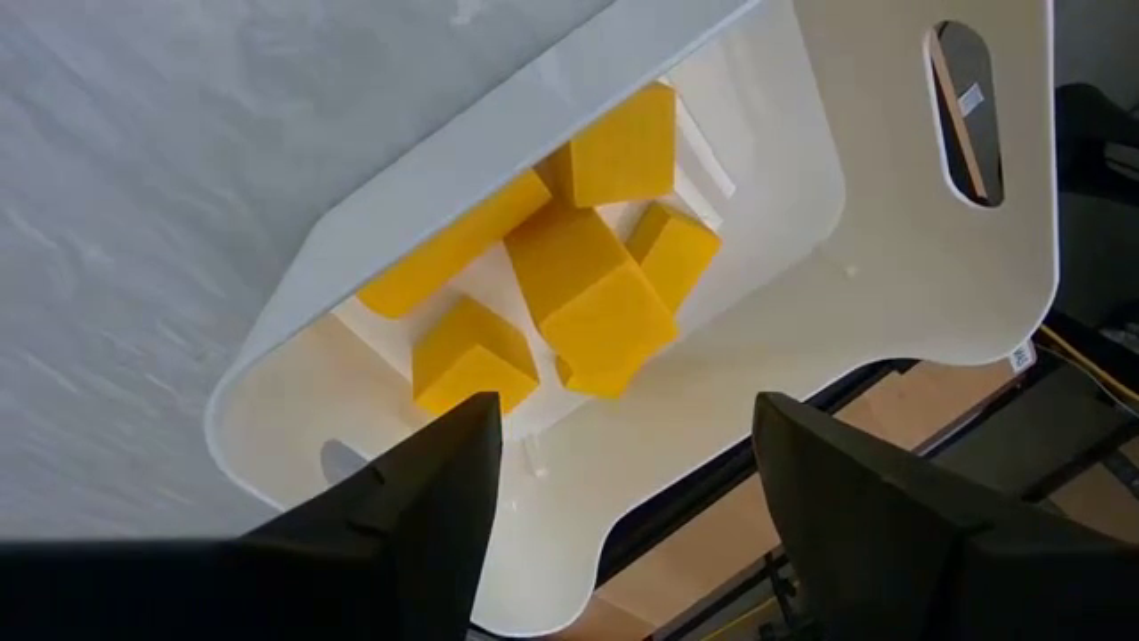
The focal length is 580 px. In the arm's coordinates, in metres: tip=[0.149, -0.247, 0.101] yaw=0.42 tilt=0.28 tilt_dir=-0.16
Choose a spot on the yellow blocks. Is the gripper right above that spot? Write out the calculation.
Yellow blocks: pixel (588, 283)
Going straight down, the gripper lands at: (560, 292)
Gap right in the image ≈ 0.007 m
Gap up in the image ≈ 0.003 m
Image right, in the arm's axes = (cos(yaw), sin(yaw)) = (cos(0.42), sin(0.42)) = (0.913, 0.408)
Image up, in the arm's axes = (-sin(yaw), cos(yaw)) = (-0.408, 0.913)
Move = gap right × image right + gap up × image up = 0.007 × (0.913, 0.408) + 0.003 × (-0.408, 0.913) = (0.005, 0.006) m
New position = tip + move = (0.149, -0.247) + (0.005, 0.006) = (0.154, -0.241) m
Distance to move = √(0.005² + 0.006²) = 0.008 m
Lined up (within 0.02 m)? 0.008 < 0.02, so yes
